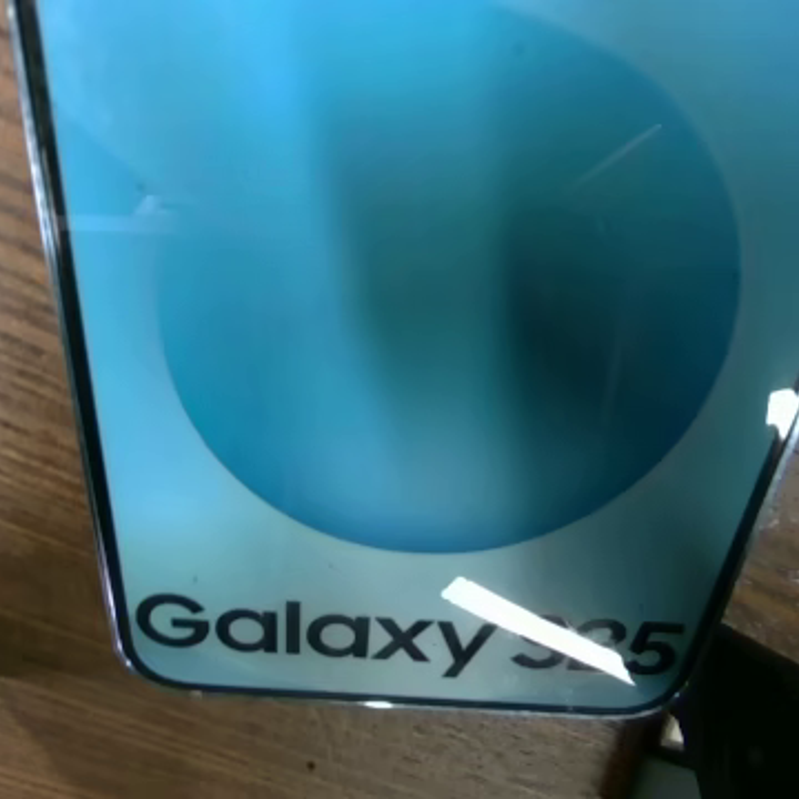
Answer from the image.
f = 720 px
How much do the fingers need to go left or right to get in line with the phone at (458, 234), in cm? Roughly is fine. Don't use digits.
one centimetre right

